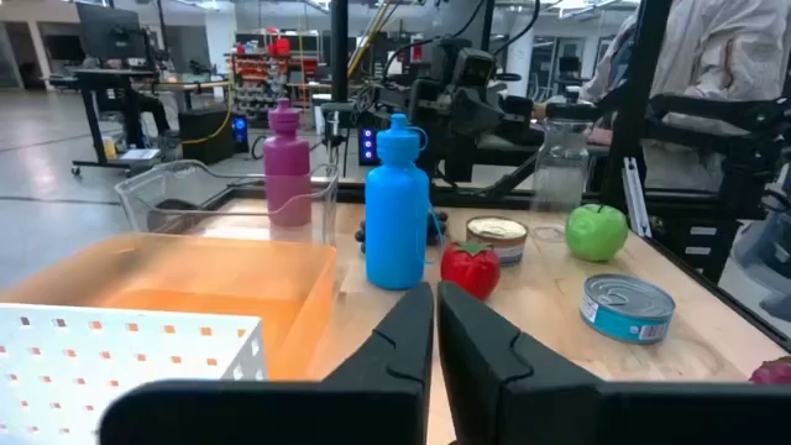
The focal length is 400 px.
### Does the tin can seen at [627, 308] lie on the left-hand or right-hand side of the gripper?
right

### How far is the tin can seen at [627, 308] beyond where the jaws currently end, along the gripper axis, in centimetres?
approx. 24.5 centimetres

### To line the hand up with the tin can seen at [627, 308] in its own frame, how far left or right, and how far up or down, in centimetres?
right: 21.4 centimetres / down: 15.5 centimetres

